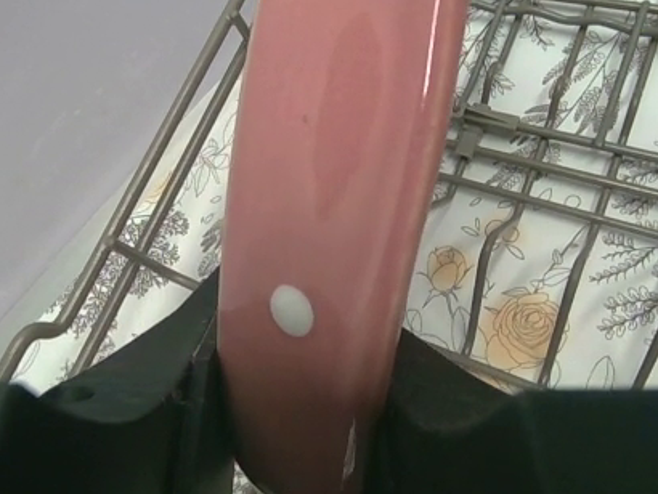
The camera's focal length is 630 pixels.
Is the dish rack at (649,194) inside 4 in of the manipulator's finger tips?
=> no
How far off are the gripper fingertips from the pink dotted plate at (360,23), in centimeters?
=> 8.7
